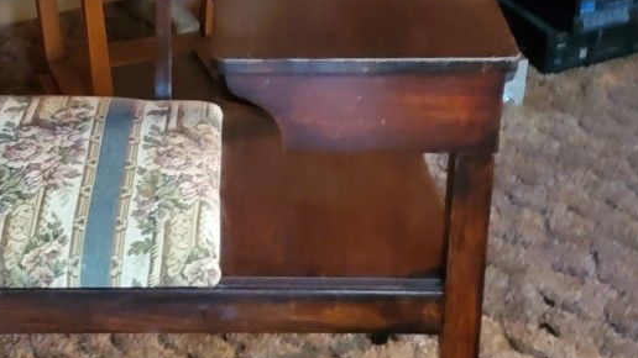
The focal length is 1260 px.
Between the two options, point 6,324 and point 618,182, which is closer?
point 6,324

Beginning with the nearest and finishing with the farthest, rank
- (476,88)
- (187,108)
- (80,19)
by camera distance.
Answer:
(476,88) < (187,108) < (80,19)

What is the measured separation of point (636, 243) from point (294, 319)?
0.86 m

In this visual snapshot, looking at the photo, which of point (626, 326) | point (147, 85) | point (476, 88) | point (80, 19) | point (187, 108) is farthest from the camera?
point (80, 19)

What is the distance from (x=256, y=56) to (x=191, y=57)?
1.07m

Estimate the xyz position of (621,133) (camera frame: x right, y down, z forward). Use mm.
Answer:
(532, -80, 2249)

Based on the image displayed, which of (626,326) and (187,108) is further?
(626,326)

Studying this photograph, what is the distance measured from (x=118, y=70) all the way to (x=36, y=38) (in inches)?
14.1

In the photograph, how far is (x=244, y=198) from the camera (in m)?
1.42

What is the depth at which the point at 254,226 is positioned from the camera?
1366 mm

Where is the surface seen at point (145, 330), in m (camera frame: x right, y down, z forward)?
(-0.17, 0.15, 1.27)

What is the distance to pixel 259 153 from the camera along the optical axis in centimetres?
150

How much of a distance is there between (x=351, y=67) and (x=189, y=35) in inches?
46.1

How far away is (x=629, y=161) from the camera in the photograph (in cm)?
217

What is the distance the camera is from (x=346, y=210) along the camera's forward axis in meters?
1.40

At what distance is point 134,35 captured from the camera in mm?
2498

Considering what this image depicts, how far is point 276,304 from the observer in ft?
4.16

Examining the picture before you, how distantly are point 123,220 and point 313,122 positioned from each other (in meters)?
0.22

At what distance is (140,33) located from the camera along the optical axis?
251cm

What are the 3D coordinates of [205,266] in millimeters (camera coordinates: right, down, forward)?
(-110, 85, 1228)

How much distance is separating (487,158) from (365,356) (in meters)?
0.58

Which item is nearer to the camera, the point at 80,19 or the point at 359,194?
the point at 359,194

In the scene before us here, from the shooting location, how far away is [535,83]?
2400 millimetres
